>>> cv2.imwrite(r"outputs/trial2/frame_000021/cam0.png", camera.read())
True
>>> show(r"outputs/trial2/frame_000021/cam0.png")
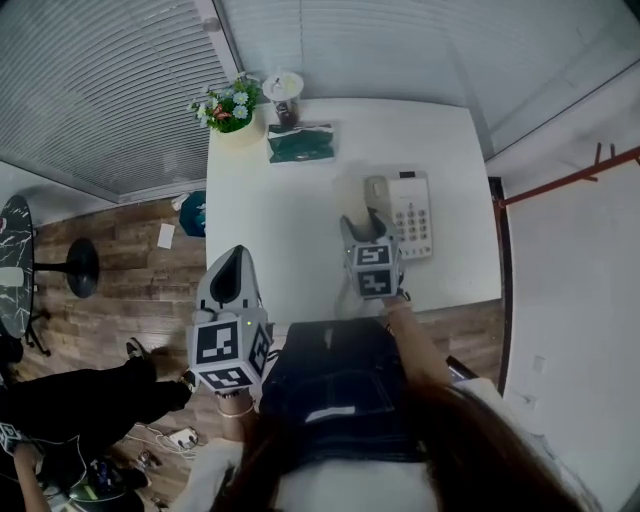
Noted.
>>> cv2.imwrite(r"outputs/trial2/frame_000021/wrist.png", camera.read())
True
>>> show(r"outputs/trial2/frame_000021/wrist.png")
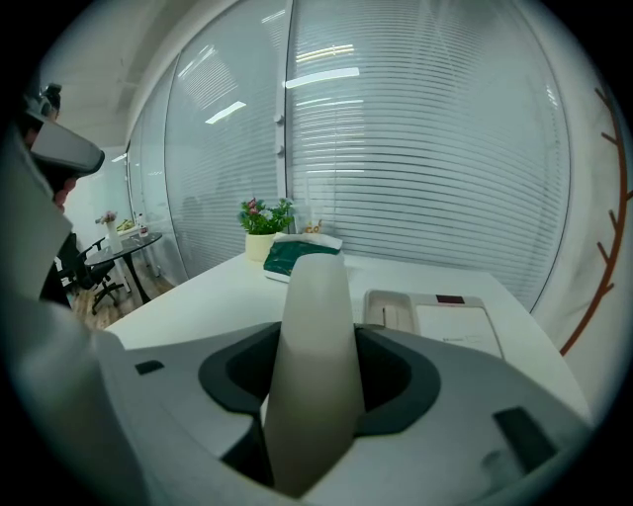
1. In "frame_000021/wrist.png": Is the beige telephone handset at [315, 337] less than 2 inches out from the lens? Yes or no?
no
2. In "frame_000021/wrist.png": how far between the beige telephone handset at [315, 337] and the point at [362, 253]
16 inches
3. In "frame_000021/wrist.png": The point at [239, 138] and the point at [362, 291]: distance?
27 inches
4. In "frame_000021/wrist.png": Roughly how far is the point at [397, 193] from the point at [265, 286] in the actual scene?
16 inches
